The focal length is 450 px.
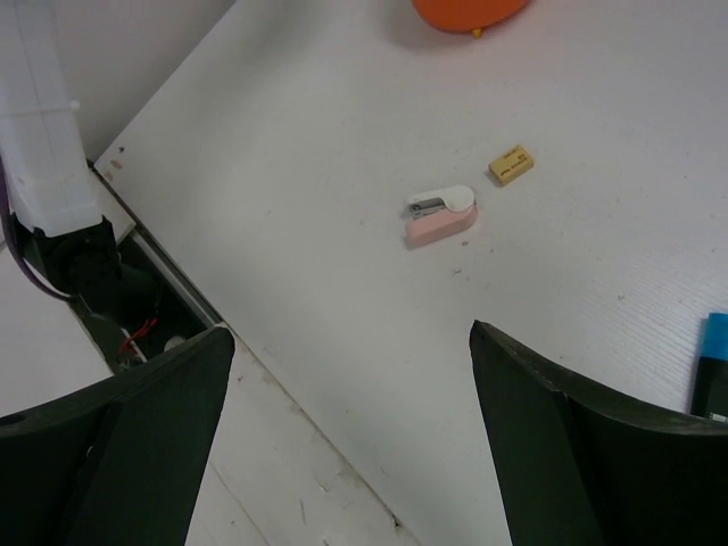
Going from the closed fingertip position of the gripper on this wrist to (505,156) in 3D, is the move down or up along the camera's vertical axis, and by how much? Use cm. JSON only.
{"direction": "up", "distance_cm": 12.5}

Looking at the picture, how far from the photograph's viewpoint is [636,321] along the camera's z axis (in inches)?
12.86

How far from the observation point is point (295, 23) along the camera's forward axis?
59.1 cm

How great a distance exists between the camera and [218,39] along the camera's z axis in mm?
643

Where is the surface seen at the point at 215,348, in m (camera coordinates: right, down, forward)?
(-0.044, 0.021, 0.132)

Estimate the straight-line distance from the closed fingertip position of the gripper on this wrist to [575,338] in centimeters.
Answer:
25.1

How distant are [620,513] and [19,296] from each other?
2.434 ft

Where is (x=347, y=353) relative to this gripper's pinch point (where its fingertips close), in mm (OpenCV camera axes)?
(-11, 50, 253)

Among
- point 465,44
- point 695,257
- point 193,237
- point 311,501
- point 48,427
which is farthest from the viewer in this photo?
point 193,237

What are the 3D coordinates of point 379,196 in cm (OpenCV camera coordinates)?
(1.3, -7.9, 44.7)

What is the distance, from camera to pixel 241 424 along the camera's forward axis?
1.358ft

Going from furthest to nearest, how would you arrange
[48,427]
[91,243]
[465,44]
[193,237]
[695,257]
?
[193,237] → [465,44] → [91,243] → [695,257] → [48,427]

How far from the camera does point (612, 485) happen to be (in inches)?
2.50

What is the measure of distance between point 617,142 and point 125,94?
0.66 metres

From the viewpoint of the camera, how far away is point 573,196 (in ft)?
1.23

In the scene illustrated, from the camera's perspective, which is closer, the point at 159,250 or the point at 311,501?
the point at 311,501

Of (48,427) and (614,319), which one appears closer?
(48,427)

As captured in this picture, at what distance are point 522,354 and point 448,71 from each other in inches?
16.95

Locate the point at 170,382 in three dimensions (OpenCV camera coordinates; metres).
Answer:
(-0.045, 0.024, 0.102)

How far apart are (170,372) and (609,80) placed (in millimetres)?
443

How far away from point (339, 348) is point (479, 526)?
17.8 centimetres

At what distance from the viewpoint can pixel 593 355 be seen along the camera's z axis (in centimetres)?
32.9

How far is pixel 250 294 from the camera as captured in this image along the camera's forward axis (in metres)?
0.47

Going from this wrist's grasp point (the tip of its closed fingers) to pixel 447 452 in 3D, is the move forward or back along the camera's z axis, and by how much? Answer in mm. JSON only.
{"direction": "forward", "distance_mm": 195}

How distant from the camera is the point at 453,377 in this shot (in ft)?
1.19

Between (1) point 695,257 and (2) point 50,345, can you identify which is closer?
(1) point 695,257

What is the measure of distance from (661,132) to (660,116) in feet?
0.05
